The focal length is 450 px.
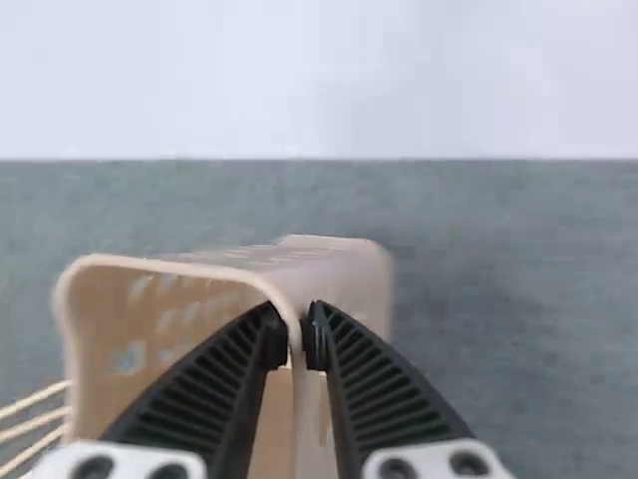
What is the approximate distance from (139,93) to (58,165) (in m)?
0.119

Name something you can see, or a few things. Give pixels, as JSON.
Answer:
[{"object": "basket", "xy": [151, 310]}]

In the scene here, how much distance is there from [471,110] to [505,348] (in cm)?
20.6

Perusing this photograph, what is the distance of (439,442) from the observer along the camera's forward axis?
8.3 centimetres

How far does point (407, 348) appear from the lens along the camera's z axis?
0.356 meters

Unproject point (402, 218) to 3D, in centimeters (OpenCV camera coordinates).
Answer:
(6.8, -2.1, 41.8)

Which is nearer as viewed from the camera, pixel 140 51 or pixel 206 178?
pixel 140 51

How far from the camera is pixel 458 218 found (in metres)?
0.416

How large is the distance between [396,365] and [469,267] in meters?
0.307

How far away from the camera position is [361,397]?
94mm

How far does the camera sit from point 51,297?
0.382 metres

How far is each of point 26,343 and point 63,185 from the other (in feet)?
0.518

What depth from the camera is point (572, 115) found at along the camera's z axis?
0.396 m

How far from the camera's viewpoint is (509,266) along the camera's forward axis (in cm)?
39.1

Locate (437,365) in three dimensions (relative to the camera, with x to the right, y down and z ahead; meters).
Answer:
(0.084, 0.097, 0.349)

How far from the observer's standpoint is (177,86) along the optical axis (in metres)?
0.405

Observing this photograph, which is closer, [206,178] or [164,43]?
[164,43]
